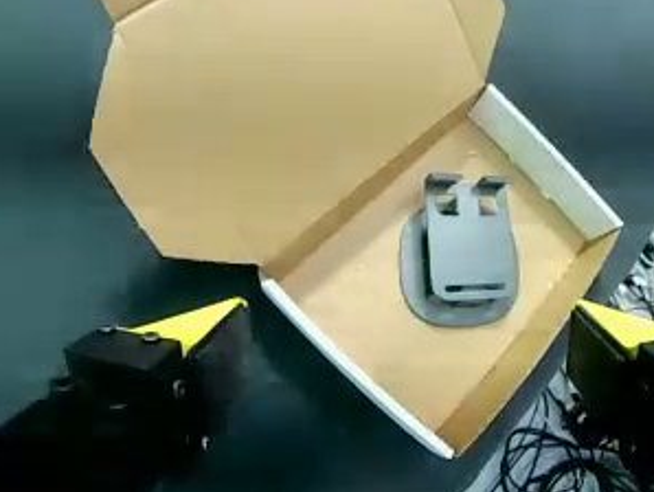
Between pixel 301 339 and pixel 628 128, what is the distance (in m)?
0.331

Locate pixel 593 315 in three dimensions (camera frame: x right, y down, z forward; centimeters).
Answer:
(5.6, 1.8, 8.9)

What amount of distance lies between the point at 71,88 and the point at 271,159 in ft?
0.589

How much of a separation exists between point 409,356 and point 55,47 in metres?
0.330

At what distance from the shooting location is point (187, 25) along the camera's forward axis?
0.615ft

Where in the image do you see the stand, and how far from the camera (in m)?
(461, 253), 0.274 m

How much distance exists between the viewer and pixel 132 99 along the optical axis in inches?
7.20

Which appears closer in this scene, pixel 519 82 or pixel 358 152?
pixel 358 152

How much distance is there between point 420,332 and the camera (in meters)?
0.281

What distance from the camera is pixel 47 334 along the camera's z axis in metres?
0.251

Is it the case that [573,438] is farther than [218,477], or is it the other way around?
[573,438]

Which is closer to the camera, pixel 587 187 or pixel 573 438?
pixel 587 187

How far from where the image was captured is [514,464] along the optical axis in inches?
35.47

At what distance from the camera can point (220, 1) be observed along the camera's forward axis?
19.2 centimetres

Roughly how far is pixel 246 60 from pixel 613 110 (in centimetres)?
32.8

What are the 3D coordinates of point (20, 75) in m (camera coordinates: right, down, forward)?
(-0.238, -0.108, 0.278)

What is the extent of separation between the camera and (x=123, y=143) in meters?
0.186

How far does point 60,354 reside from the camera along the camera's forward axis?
250 millimetres
